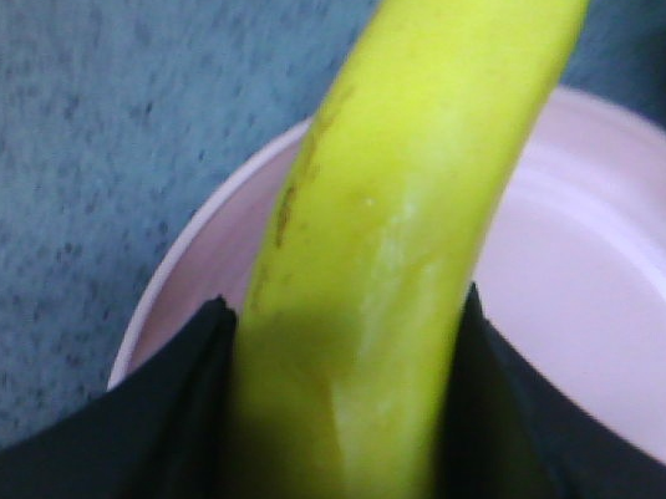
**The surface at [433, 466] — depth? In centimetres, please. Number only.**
10.5

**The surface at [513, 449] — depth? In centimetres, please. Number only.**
8.4

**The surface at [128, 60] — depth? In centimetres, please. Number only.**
18.6

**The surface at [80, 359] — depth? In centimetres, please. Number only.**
16.5

